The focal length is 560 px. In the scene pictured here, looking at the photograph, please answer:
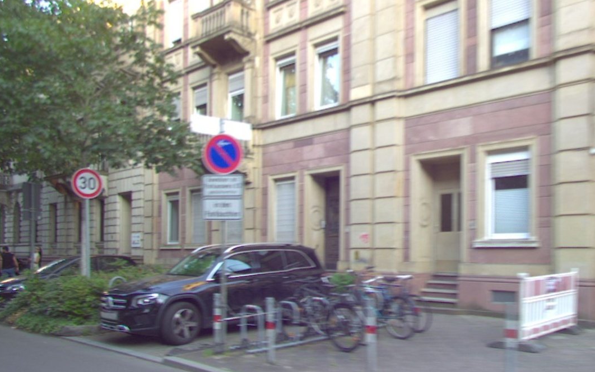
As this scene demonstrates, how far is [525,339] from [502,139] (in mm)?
4463

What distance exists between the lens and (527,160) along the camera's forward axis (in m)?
11.1

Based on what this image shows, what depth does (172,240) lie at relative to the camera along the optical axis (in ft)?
70.7

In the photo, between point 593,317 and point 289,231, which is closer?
point 593,317

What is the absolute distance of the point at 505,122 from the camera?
11.4 m

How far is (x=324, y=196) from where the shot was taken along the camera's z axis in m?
16.1

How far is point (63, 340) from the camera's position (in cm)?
1049

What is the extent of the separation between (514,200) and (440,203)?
2.22m

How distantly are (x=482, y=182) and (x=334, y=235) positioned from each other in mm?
5203

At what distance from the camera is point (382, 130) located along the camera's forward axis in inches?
537

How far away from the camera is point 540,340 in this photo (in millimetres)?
8511

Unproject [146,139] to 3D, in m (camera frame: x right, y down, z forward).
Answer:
(-3.30, -0.96, 12.93)

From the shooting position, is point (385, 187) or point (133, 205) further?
point (133, 205)

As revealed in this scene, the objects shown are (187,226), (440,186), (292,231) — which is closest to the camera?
(440,186)

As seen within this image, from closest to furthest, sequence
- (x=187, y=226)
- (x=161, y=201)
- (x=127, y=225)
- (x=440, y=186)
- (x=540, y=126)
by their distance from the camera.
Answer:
(x=540, y=126), (x=440, y=186), (x=187, y=226), (x=161, y=201), (x=127, y=225)

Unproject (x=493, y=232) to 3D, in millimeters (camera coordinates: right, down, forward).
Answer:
(4185, 946, 11559)

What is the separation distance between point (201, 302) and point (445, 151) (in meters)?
6.29

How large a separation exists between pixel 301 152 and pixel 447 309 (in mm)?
6370

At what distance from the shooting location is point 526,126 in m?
11.1

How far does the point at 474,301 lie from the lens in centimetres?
1140

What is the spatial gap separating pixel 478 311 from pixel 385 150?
4391mm

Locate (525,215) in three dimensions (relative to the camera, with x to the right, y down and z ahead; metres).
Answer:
(4.71, 0.58, 11.14)

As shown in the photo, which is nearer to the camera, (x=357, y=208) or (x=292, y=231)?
(x=357, y=208)
